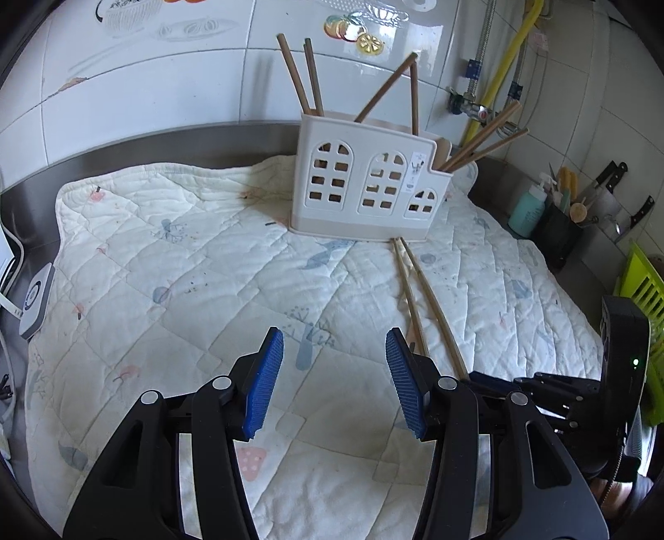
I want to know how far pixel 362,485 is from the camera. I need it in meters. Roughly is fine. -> Estimated at 0.12 m.
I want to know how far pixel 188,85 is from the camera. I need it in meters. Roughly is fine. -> Estimated at 0.22 m.
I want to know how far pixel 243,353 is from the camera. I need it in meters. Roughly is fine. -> Estimated at 0.18 m.
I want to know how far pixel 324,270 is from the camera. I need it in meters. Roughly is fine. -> Estimated at 0.27 m.
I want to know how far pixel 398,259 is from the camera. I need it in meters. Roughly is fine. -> Estimated at 0.30 m.
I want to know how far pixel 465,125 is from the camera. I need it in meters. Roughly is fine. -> Estimated at 0.43 m.
